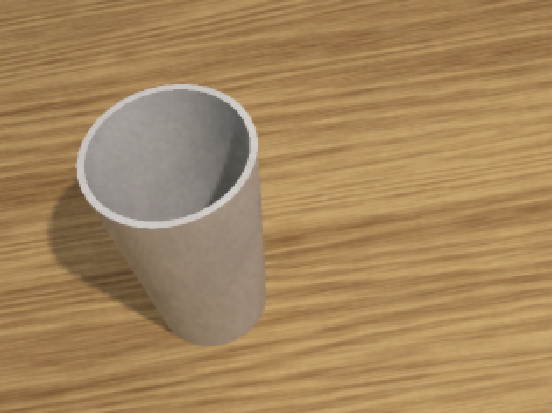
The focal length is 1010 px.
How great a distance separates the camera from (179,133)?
437 mm

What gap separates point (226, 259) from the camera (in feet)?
1.354

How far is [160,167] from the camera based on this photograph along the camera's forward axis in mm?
449

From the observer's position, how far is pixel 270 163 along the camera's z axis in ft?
1.755

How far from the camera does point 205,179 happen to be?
1.503 feet

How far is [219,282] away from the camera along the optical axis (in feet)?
1.392

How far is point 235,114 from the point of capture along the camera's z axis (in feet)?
1.345

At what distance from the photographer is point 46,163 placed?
553mm
